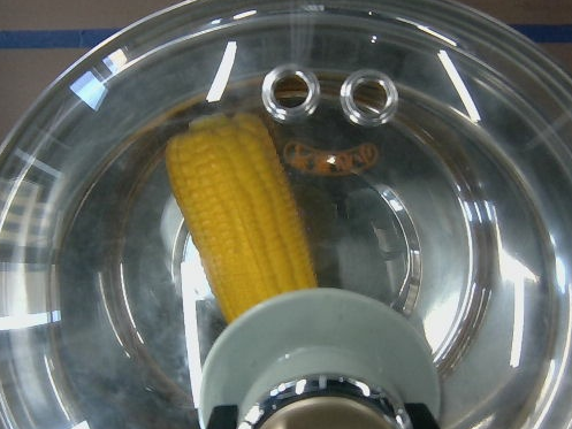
I'd like the distance from the camera to the spot at pixel (216, 91). (in centimetres) Return JSON.
=> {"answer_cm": 19.7}
the depth at the spot at pixel (68, 275)? (in centimetres) Return JSON.
=> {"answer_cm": 22.2}
The spot at pixel (105, 308) — depth? (in centimetres) Return JSON.
=> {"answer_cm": 25.5}
Camera distance of the spot at pixel (269, 127)? (in centimetres) Return JSON.
=> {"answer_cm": 23.2}
State how much farther from the camera the spot at pixel (519, 380) is than the spot at pixel (59, 100). (in centimetres) Return JSON.
=> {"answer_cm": 6.3}
how about the spot at pixel (151, 219), is it farther than 10cm from the camera
Return JSON.
=> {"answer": true}
